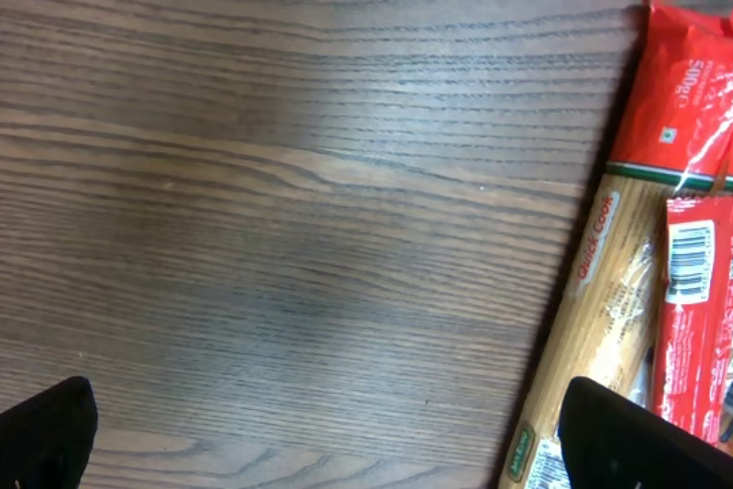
end effector to the barcode at pixel (691, 235) axial (centimeters):
8.2
in-plane offset from the gripper axis to the barcode at pixel (691, 235) (centimeters; positive means right and down):
[14.3, -0.2]
